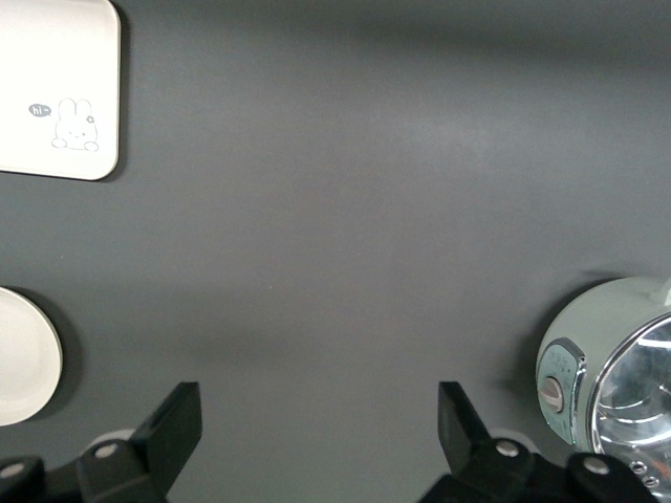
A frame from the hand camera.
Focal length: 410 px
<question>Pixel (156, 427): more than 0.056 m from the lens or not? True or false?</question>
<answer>True</answer>
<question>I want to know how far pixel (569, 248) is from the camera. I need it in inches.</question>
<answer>I'd say 21.0 in.</answer>
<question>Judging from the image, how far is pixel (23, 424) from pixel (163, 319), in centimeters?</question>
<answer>Best guess: 26.7 cm.</answer>
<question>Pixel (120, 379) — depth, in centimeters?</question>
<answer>It's 56.9 cm away.</answer>
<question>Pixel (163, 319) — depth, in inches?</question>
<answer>Its depth is about 21.8 in.</answer>
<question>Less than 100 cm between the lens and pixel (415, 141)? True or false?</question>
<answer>True</answer>
